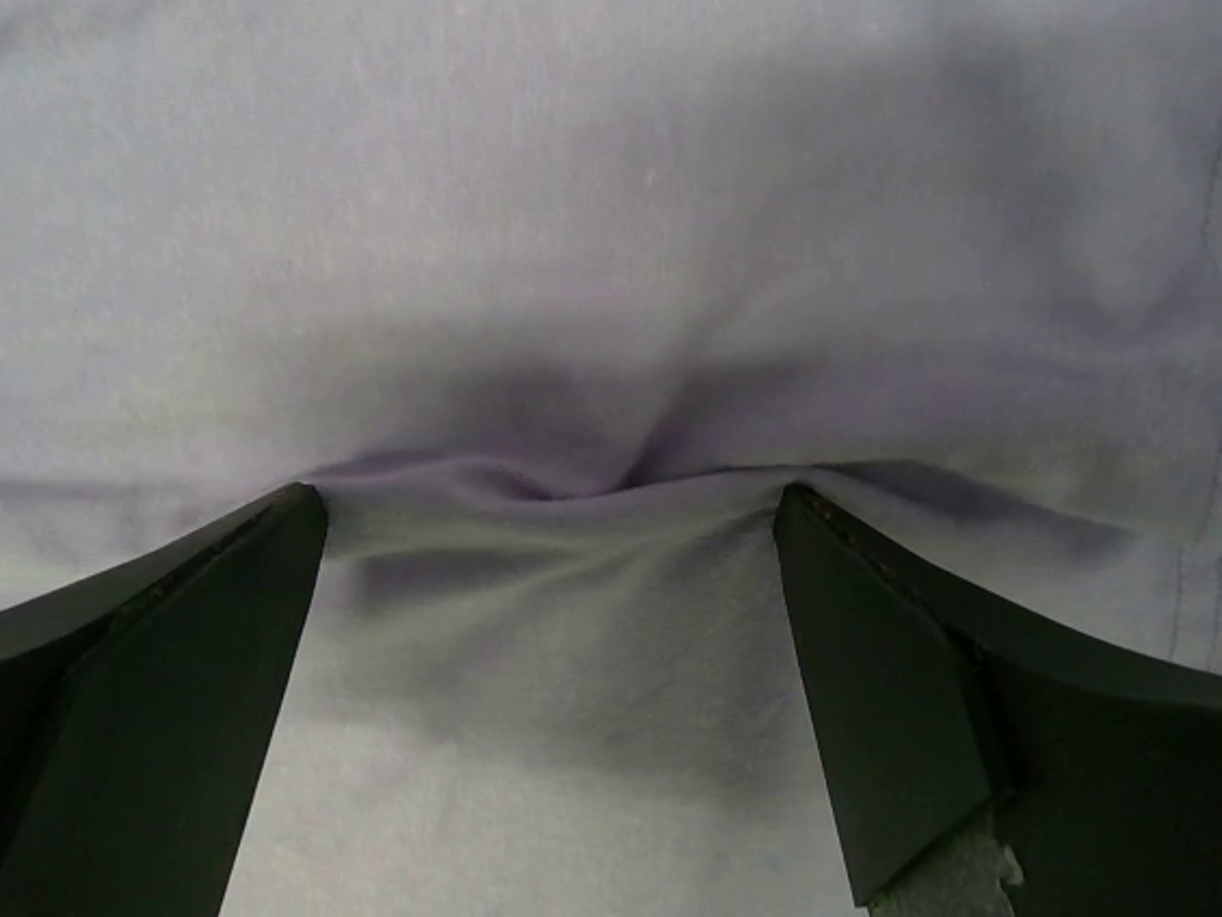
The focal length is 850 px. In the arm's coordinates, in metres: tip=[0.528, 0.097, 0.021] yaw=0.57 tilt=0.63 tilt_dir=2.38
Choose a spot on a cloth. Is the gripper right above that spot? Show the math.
Cloth: at (548, 219)
Where the gripper would land: (548, 505)
Error right in the picture ≈ 0.000 m
Error up in the picture ≈ 0.049 m
Picture right, in the arm's axes = (cos(yaw), sin(yaw)) = (cos(0.57), sin(0.57)) = (0.842, 0.540)
Picture up, in the arm's axes = (-sin(yaw), cos(yaw)) = (-0.540, 0.842)
Move = error right × picture right + error up × picture up = 0.000 × (0.842, 0.540) + 0.049 × (-0.540, 0.842) = (-0.026, 0.041) m
Target = tip + move = (0.528, 0.097) + (-0.026, 0.041) = (0.502, 0.138) m
Length of the move = √((-0.026)² + 0.041²) = 0.049 m
Lined up (within 0.02 m)? 0.049 ≥ 0.02, so no
